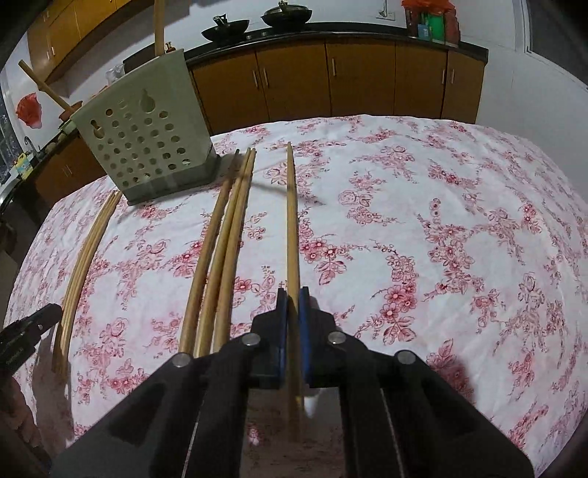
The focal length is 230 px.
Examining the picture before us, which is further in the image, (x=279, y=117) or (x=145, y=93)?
(x=279, y=117)

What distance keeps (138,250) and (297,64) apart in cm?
127.6

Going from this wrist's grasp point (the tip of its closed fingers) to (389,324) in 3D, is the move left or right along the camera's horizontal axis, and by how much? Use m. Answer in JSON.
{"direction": "right", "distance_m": 0.055}

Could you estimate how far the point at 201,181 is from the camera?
0.742 feet

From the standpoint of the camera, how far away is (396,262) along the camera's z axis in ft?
0.46

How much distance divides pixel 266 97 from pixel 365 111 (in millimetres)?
611

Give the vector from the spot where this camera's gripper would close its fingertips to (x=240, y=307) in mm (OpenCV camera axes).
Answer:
(-34, 6, 7)

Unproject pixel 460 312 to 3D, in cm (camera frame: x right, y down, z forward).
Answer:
(10.6, 4.6, 10.8)

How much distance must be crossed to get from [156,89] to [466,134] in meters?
0.42

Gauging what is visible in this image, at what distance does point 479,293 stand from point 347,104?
1384mm

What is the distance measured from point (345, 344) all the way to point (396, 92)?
1.52 metres

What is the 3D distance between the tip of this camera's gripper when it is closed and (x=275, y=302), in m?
0.01

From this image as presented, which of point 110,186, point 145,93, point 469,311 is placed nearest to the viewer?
point 469,311

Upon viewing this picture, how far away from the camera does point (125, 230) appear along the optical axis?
0.670 ft

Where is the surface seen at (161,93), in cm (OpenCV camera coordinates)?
(-11.3, -12.6, 14.0)

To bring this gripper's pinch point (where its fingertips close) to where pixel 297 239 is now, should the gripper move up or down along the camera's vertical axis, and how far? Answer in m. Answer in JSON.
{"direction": "up", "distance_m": 0.037}

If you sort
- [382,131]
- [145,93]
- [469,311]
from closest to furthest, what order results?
[469,311]
[145,93]
[382,131]

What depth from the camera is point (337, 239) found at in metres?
0.16

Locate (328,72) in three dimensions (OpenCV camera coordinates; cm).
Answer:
(20.6, -94.6, 101.5)

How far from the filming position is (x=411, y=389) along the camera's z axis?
0.164 ft

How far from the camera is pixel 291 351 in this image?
0.369 ft

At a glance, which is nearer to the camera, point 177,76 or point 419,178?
point 177,76

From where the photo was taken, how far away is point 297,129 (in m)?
0.28

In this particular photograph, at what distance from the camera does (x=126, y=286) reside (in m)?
0.16

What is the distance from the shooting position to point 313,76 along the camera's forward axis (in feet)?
3.40

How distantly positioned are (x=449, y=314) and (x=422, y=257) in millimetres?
46

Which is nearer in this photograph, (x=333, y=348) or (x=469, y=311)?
(x=333, y=348)
